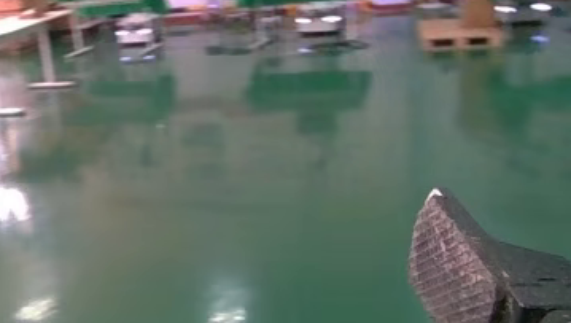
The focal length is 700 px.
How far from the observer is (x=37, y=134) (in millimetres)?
4190

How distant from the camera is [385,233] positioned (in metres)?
2.836

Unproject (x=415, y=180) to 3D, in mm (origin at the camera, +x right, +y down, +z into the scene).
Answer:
(559, 86, 3298)

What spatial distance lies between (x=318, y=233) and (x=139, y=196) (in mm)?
900

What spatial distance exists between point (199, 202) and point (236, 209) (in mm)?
189

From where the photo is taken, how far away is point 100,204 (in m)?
3.161

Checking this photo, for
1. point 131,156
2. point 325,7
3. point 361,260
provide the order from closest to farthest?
point 361,260
point 131,156
point 325,7

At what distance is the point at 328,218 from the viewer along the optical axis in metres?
2.965

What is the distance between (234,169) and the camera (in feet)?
11.520

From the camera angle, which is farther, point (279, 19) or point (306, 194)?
point (279, 19)

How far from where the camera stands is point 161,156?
12.182 ft

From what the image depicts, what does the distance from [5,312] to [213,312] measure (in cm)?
75.2

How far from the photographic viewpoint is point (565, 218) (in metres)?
2.924

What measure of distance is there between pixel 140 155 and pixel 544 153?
196.6 centimetres

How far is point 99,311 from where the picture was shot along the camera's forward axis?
2.347 m

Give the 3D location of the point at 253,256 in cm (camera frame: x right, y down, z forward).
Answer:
(-13.1, 36.5, 269.0)

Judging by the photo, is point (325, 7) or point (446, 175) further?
point (325, 7)

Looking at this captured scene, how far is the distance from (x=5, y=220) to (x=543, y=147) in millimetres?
2563

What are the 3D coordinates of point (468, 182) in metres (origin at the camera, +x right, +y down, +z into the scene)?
(0.770, 0.091, 3.260)

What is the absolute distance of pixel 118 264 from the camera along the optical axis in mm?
2648

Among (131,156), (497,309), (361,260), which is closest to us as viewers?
(497,309)

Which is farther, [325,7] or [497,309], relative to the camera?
[325,7]

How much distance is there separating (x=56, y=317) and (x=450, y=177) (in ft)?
6.123
